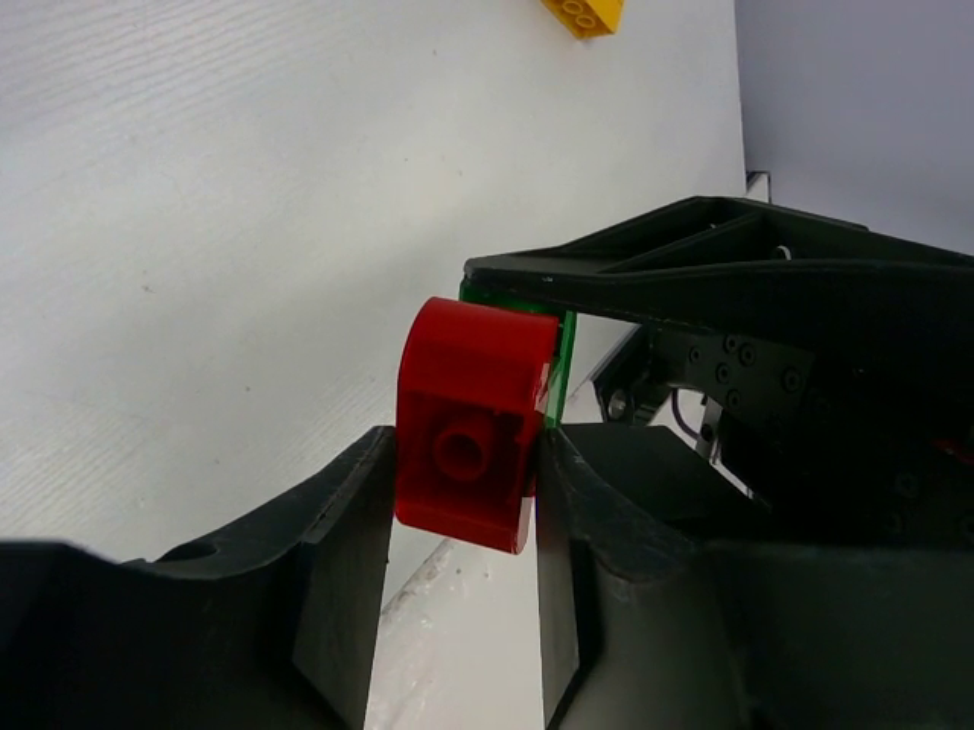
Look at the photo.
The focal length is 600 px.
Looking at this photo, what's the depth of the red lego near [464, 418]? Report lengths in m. 0.135 m
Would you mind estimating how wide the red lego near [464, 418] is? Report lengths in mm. 33 mm
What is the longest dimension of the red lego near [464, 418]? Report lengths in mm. 57 mm
